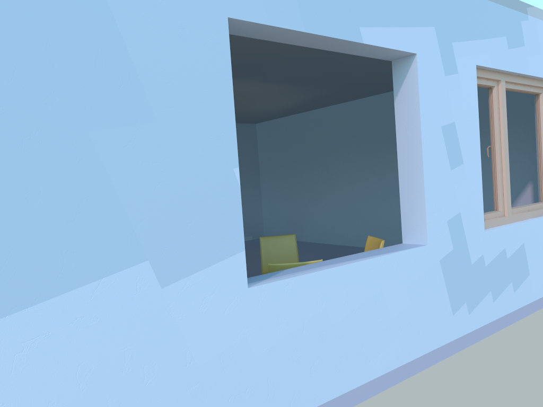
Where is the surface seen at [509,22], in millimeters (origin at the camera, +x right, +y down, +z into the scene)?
(1972, -1499, 3891)

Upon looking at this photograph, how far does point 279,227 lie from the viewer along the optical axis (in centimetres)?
984

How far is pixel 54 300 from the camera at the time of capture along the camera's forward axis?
1.69m

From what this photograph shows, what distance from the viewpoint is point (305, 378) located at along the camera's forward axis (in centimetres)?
244

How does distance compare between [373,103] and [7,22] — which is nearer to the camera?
[7,22]

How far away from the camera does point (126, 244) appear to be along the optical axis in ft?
6.10

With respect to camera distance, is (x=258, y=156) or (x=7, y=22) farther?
(x=258, y=156)

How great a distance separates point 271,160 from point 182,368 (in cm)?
804

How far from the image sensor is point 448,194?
10.8 feet

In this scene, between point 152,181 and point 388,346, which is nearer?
point 152,181

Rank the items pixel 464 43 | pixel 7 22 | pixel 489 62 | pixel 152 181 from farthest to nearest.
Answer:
pixel 489 62 → pixel 464 43 → pixel 152 181 → pixel 7 22

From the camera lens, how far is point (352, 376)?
2665 millimetres

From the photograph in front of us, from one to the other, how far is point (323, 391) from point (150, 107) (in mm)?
1712

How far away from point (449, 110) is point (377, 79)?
3.25 metres

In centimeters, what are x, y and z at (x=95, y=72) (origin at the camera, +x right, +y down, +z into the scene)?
(-67, -50, 179)

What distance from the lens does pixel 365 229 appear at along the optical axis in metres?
7.86

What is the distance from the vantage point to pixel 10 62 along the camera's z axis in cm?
161

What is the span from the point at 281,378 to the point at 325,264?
68cm

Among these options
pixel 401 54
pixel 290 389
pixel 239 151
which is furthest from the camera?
pixel 239 151

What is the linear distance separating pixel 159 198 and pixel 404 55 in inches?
79.6

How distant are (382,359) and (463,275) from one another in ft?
3.35

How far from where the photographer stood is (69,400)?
172 cm

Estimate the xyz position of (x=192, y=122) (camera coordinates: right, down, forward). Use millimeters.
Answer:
(-343, -355, 2048)
